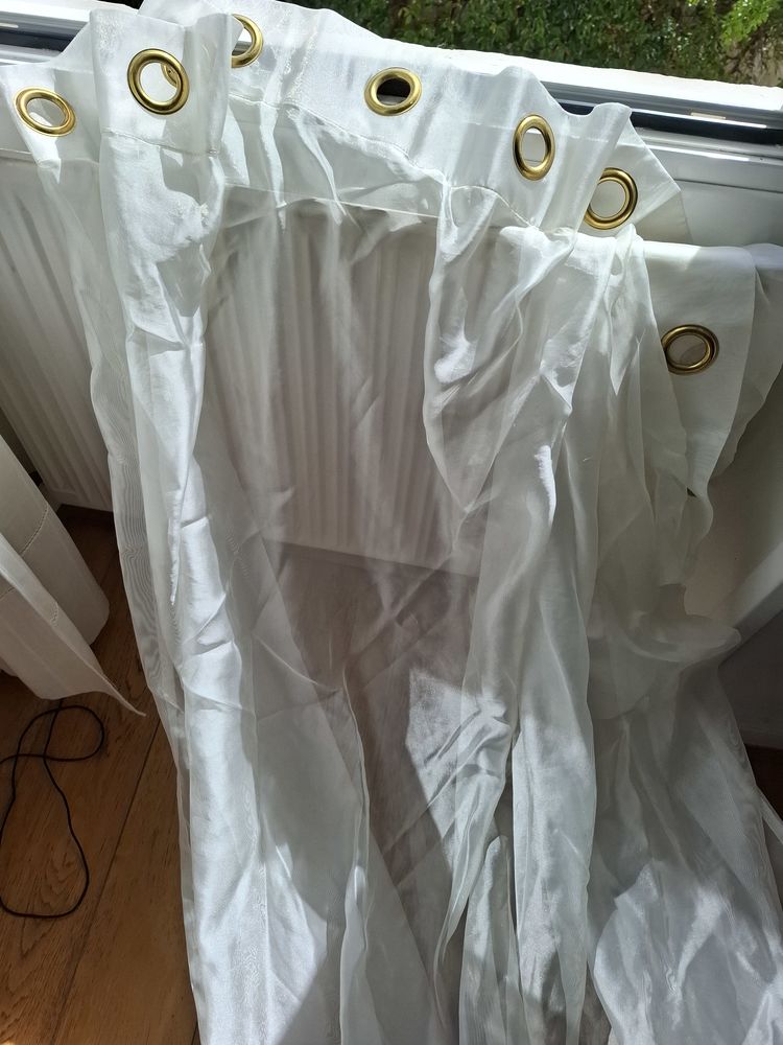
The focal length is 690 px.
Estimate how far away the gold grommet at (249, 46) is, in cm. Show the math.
Edges: (242, 15), (237, 68)
Real span ≈ 6.0 cm
Span in pixels = √((242 - 237)² + (68 - 15)²) = 53 px
Depth = focal length · real span / span in pixels = 690 · 6.0 / 53 = 78.1 cm
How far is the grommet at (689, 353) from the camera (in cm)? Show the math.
Edges: (662, 348), (719, 348)
Real span ≈ 6.4 cm
Span in pixels = 719 - 662 = 57 px
Depth = focal length · real span / span in pixels = 690 · 6.4 / 57 = 77.5 cm
